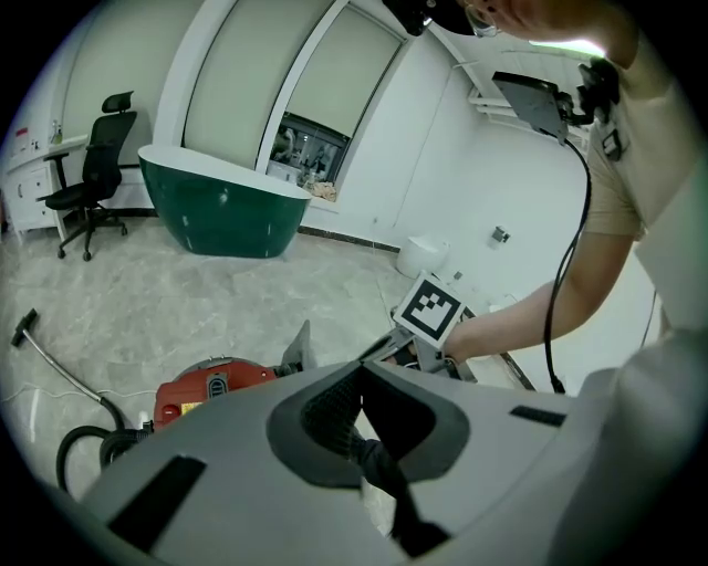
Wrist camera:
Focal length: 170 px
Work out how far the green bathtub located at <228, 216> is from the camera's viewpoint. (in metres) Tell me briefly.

It's 0.82m away.

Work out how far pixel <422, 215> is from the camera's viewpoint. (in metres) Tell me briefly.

It's 2.30m away.

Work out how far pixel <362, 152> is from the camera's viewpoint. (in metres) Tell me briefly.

It's 1.47m away.

